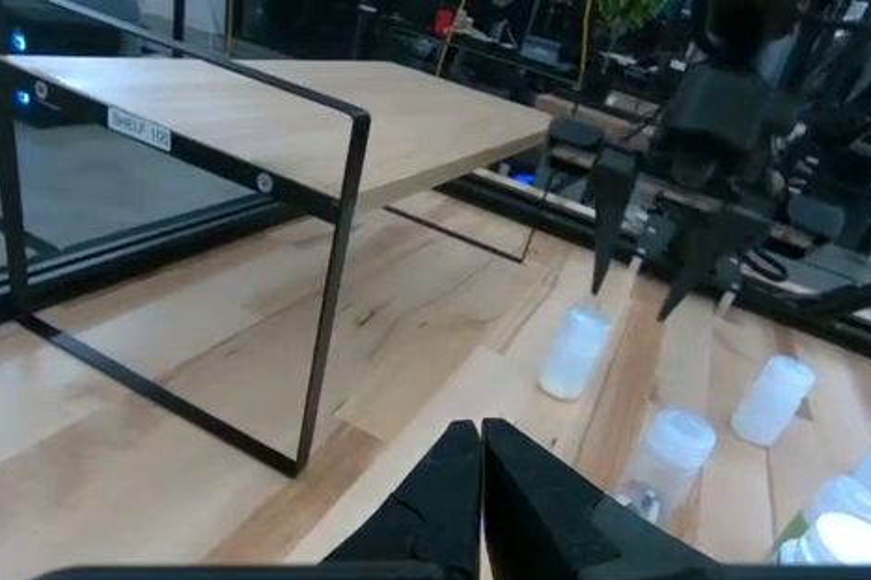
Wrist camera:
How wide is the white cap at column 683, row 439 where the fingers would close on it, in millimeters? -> 32mm
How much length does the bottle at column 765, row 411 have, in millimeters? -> 69mm
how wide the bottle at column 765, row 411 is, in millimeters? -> 35mm
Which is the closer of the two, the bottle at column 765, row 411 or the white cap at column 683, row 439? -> the white cap
